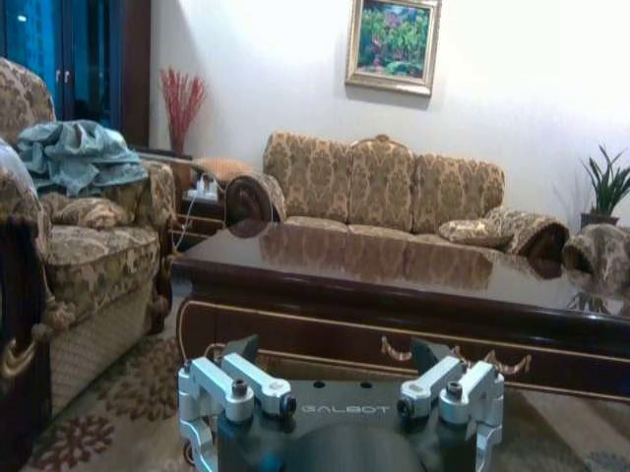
**Question:** What is the distance between the point at 401,130 and the point at 55,338, measured point to point in centimetres?
**Answer:** 273 cm

**Question:** Please report the distance between the lens and the point at 163,184. Give it in centimetres.
**Answer:** 165 cm

**Question:** 50 cm: is the point at 55,338 farther than that from the camera?
**Answer:** Yes

**Question:** Depth check: which is nearer the camera, the point at 127,338 or the point at 242,76?
**Answer:** The point at 127,338

